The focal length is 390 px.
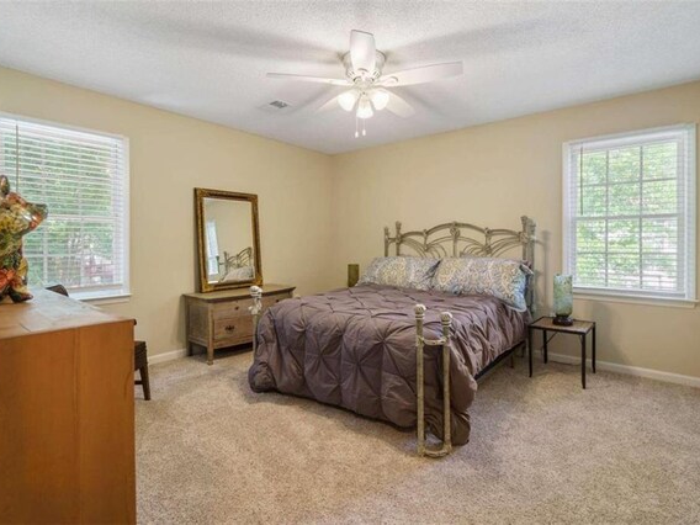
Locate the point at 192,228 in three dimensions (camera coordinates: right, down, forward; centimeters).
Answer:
(-168, -36, 422)

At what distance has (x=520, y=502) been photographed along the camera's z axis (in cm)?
182

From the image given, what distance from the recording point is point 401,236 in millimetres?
5021

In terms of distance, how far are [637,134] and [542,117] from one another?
0.85 meters

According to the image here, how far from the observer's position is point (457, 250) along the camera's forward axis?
14.9 ft

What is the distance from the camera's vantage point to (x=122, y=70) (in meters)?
3.05

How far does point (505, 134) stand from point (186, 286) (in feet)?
12.4

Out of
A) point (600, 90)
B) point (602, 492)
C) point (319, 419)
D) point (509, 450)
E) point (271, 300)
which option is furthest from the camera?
point (271, 300)

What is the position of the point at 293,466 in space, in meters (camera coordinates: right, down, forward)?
(-0.30, 1.11, 2.13)

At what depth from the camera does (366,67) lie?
97.1 inches

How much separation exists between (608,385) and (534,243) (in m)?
1.47

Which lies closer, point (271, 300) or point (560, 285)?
point (560, 285)

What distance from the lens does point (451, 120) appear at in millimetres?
4155

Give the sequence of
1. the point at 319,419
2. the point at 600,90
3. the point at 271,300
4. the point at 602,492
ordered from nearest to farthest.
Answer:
1. the point at 602,492
2. the point at 319,419
3. the point at 600,90
4. the point at 271,300

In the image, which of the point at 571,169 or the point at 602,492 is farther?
the point at 571,169

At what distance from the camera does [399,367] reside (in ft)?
7.89

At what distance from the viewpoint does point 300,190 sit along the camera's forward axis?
537cm

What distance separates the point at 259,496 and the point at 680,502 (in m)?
1.98

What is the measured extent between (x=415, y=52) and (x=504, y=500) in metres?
2.73

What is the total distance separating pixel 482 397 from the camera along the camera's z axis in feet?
9.91

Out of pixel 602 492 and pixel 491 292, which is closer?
pixel 602 492

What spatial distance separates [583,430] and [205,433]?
7.92 ft

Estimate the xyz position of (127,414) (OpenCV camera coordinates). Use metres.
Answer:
(-0.49, 0.33, 0.87)
